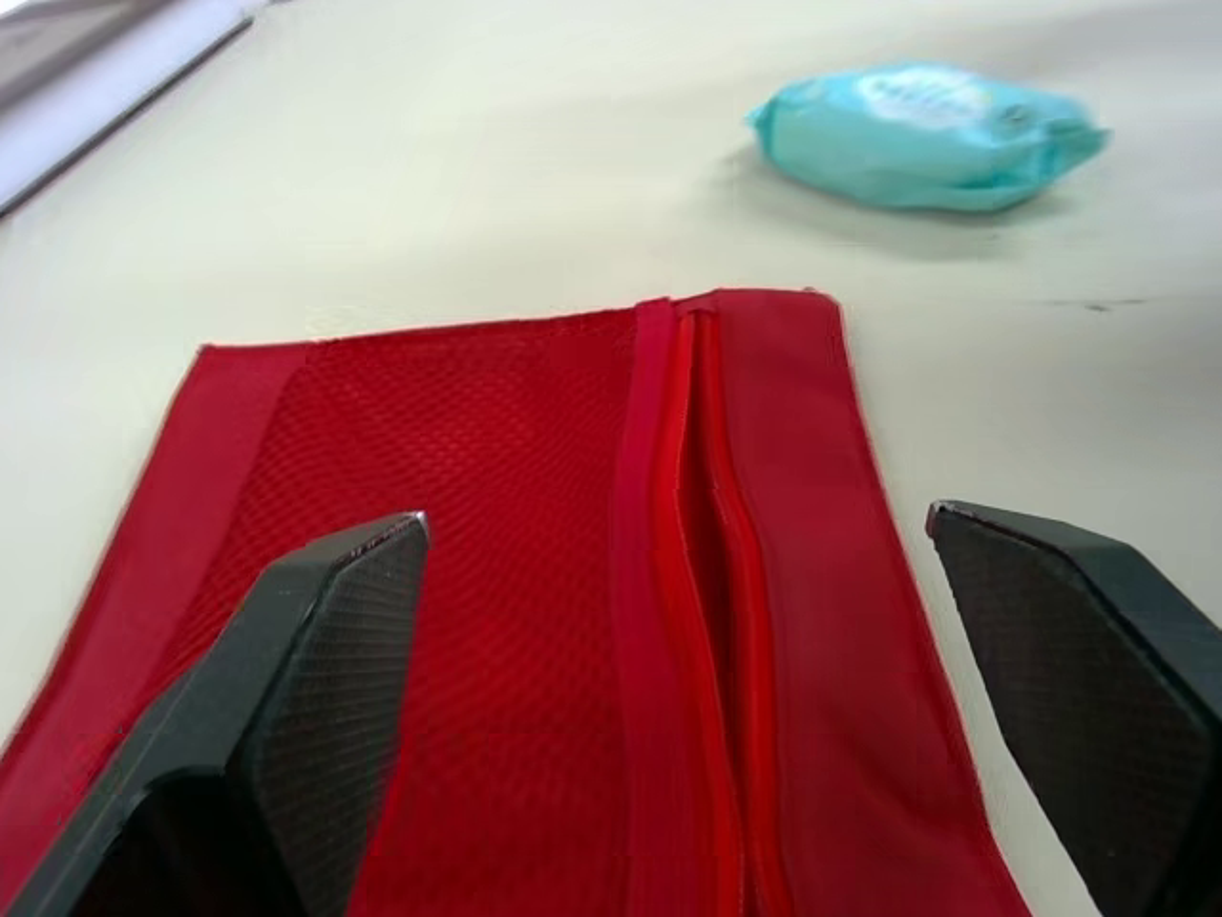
Would turning the camera left reduce the error in centring the teal packet @ x=905, y=134? Answer in JSON.
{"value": "no"}
Suppose the left side of the image were blacked out. Would the teal packet @ x=905, y=134 be hidden? Answer in JSON.
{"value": "no"}
